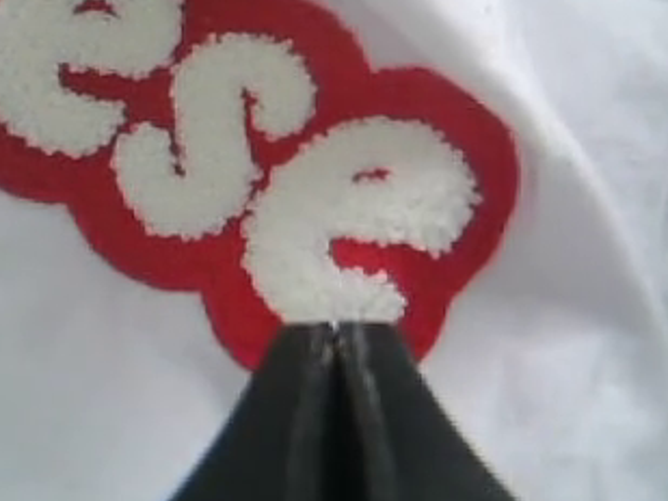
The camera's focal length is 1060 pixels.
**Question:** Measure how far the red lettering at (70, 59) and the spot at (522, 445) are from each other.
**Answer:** 0.120 m

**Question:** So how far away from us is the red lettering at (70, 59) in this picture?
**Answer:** 0.221 m

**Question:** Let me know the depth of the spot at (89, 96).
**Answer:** 0.221 m

